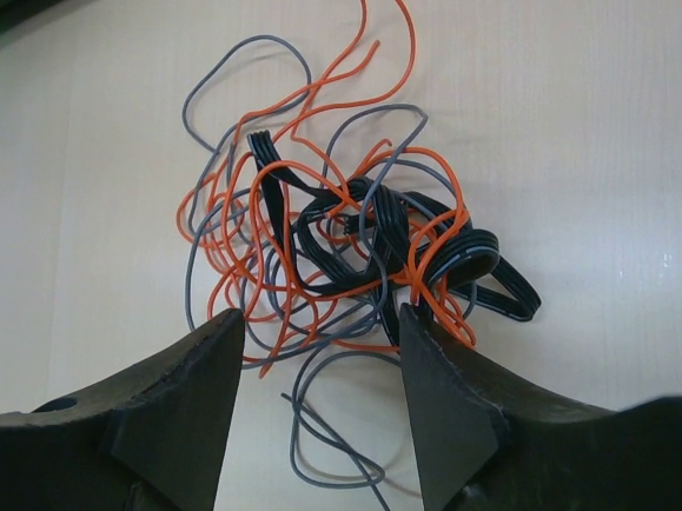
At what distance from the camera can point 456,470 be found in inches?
3.24

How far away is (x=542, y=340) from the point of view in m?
0.176

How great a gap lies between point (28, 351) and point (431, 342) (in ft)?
0.821

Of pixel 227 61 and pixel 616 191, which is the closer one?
pixel 616 191

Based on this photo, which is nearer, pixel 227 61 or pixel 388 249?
pixel 388 249

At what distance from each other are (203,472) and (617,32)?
21.0 centimetres

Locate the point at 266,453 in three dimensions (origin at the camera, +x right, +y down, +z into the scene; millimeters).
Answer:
(-33, 88, 206)

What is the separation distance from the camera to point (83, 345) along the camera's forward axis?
247 millimetres

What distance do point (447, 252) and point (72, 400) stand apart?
0.329 ft

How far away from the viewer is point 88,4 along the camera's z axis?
0.278 meters

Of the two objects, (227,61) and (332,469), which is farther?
(227,61)

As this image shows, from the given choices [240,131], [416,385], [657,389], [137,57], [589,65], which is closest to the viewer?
[416,385]

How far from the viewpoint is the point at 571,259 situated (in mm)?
177

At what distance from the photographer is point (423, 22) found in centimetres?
20.7

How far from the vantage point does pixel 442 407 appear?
0.302ft

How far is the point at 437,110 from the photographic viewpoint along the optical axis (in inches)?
7.90

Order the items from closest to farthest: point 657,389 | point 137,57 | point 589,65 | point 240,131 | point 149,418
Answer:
point 149,418 → point 657,389 → point 589,65 → point 240,131 → point 137,57

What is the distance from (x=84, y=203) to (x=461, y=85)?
8.24 inches

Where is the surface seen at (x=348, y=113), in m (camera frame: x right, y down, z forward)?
(0.003, -0.065, 0.214)

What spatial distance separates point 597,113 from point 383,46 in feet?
0.313

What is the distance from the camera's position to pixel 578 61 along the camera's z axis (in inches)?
7.27

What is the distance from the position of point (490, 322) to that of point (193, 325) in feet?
0.452

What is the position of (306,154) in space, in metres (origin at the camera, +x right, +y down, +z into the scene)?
(-0.016, -0.047, 0.217)
